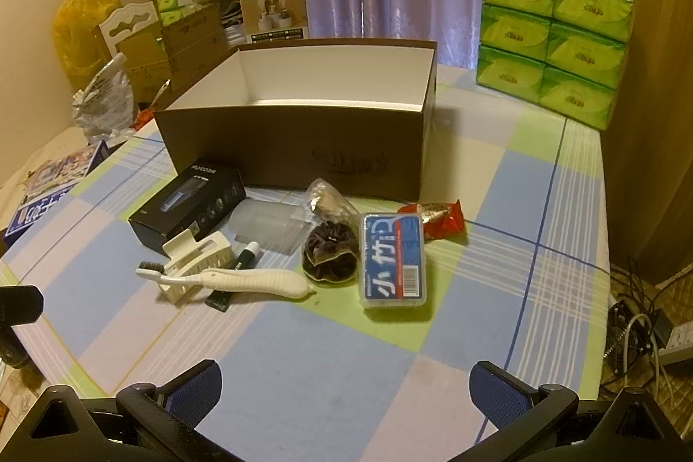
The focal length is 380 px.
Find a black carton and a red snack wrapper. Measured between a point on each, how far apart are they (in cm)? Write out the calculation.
Black carton: at (204, 192), depth: about 40.7 cm
Red snack wrapper: at (443, 220), depth: about 38.2 cm
Gap in the image plane: about 26.6 cm
Depth gap = 40.7 - 38.2 = 2.5 cm
Straight-line distance = sqrt(gap in the image plane^2 + depth gap^2) = sqrt(26.6^2 + 2.5^2) = 26.7 cm
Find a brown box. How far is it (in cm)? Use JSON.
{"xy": [336, 110], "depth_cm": 35.9}
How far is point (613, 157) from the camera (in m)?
0.641
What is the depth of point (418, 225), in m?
0.332
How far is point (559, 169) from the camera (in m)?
0.457
